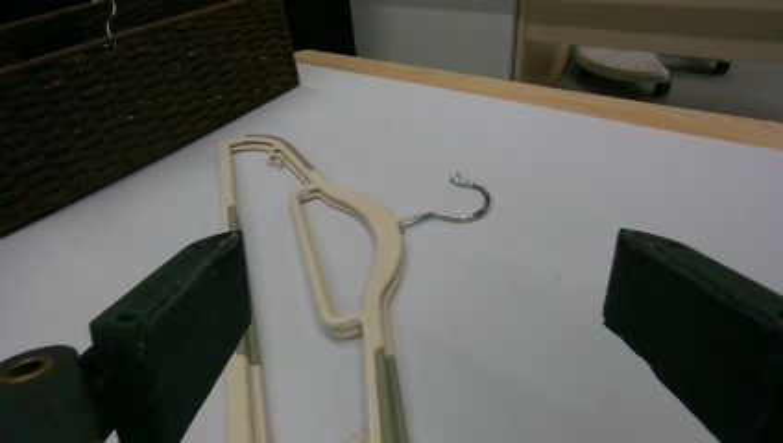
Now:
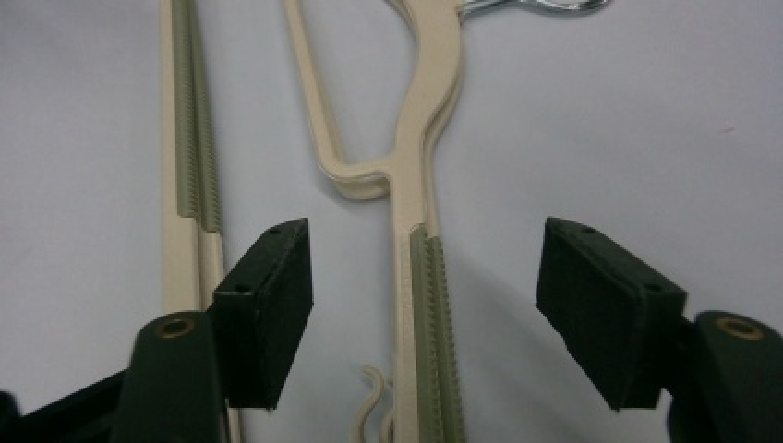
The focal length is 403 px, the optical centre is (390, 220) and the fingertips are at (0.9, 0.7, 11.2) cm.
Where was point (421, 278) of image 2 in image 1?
[381, 376]
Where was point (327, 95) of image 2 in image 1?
[323, 277]
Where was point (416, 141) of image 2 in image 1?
[376, 299]
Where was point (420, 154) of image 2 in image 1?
[379, 307]
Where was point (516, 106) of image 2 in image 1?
[437, 275]
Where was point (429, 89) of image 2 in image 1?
[383, 269]
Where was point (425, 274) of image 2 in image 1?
[383, 374]
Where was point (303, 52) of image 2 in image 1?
[308, 253]
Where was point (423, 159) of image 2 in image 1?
[381, 310]
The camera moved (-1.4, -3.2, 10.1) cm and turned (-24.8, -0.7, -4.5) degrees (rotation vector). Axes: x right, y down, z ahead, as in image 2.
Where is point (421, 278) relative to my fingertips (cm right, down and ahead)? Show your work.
Same point in image 1: (381, 376)
Lens distortion: small
Without the rotation = (381, 376) rotated by (24.8, 0.7, 4.5) degrees = (382, 194)
Parallax in y = 194 − 278 = -84 px
Pixels from centre = 194 − 220 = -26 px
Depth = (focal length × move down − pixels from centre × move ahead) / parallax = (403 × (-3.2) − (-26) × 10.1) / (-84) = (-1289.6 − (-262.6)) / (-84) = -1027 / (-84) = 12.2 cm
Right of the camera = (x − centre x) × depth / focal length = (421 − 390) × 12.2 / 403 = 0.9 cm
Down from the camera = (y − centre y) × depth / focal length = (278 − 220) × 12.2 / 403 = 1.8 cm
Offset = (right, down, depth) − fingertips = (0.9, 1.8, 12.2) − (0.9, 0.7, 11.2) = (0.0, 1.1, 1.0) cm
Would closing now pinch that exact spot? maybe
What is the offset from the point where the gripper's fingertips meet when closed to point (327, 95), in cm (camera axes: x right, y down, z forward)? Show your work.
Same point in image 1: (323, 277)
Lens distortion: small
Without the rotation = (323, 277) rotated by (24.8, 0.7, 4.5) degrees = (328, 93)
Parallax in y = 93 − 95 = -2 px, too small to triangulate
Depth ≈ 17.0 cm
Right of the camera = (x − centre x) × depth / focal length = (327 − 390) × 17.0 / 403 = -2.7 cm
Down from the camera = (y − centre y) × depth / focal length = (95 − 220) × 17.0 / 403 = -5.3 cm
Offset = (right, down, depth) − fingertips = (-2.7, -5.3, 17.0) − (0.9, 0.7, 11.2) = (-3.6, -6.0, 5.8) cm
Would closing now pinch that exact spot? no
